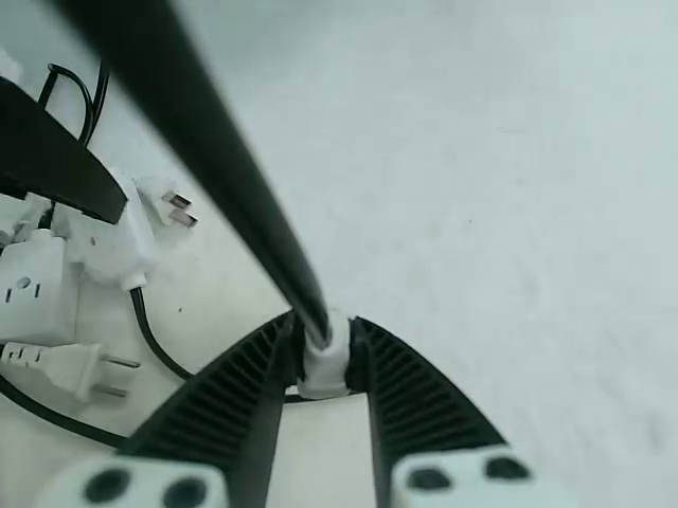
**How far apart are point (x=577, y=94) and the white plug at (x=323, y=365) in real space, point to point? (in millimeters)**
255

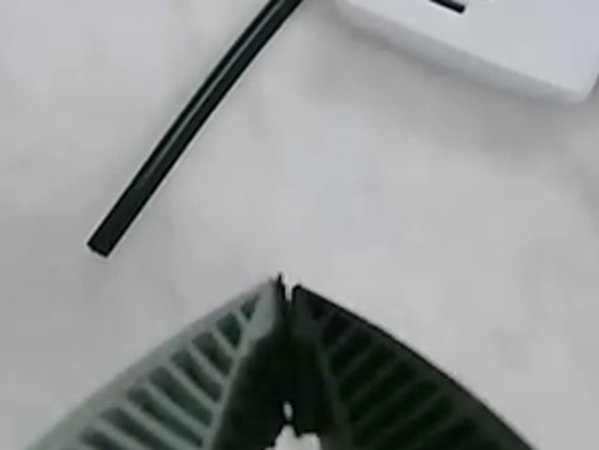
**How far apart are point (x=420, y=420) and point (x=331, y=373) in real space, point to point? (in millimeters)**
14

